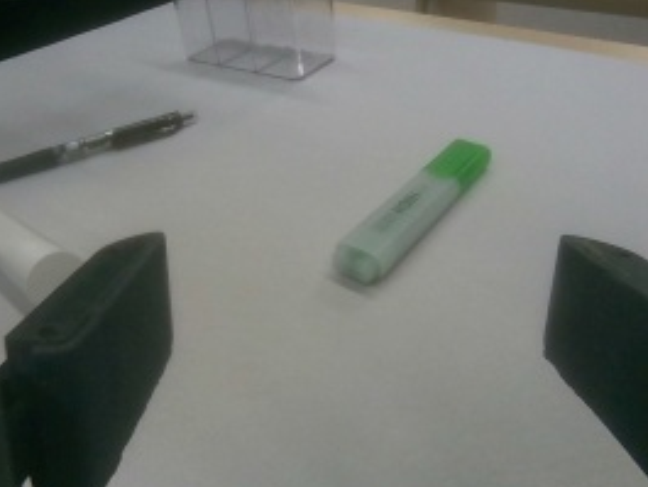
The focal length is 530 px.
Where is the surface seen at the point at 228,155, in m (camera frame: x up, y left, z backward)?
(0.056, 0.060, -0.332)

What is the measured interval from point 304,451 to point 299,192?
0.154 metres

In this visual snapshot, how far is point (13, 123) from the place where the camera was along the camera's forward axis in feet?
1.280

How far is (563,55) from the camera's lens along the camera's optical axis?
42.4cm

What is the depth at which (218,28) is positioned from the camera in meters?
0.428

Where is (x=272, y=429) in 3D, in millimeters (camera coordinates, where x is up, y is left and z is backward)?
(-64, 18, -184)

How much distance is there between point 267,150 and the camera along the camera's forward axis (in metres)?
0.335

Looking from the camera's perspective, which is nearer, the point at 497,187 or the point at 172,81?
the point at 497,187

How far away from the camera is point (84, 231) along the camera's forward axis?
280mm

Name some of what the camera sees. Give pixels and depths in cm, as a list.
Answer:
- highlighter [416, 211]: 25.1 cm
- white stick [13, 253]: 23.3 cm

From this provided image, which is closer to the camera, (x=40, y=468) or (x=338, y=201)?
(x=40, y=468)

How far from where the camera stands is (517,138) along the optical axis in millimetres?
327

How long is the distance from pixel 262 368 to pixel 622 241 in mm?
174

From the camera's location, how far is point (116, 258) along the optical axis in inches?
3.39

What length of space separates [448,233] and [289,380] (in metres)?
0.110

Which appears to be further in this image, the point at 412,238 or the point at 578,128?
the point at 578,128

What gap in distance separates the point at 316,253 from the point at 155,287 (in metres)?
0.168

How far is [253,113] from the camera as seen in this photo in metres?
0.378
